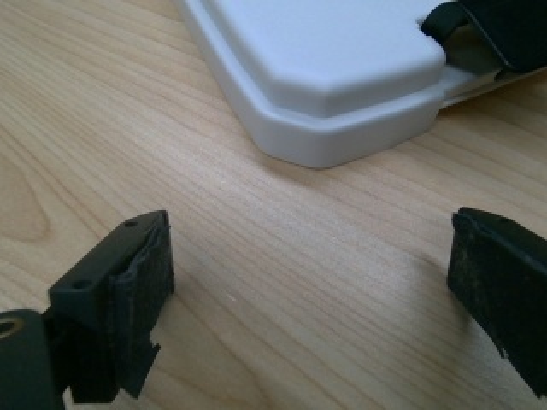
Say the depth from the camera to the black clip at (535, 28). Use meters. ~0.097 meters
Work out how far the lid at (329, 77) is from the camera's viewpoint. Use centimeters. ~10.3 centimeters
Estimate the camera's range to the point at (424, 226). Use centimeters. ~11.3 centimeters
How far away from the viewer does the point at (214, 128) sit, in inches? ~5.1 inches
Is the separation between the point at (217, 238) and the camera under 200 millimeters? Yes
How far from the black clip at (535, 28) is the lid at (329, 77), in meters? ~0.056 meters
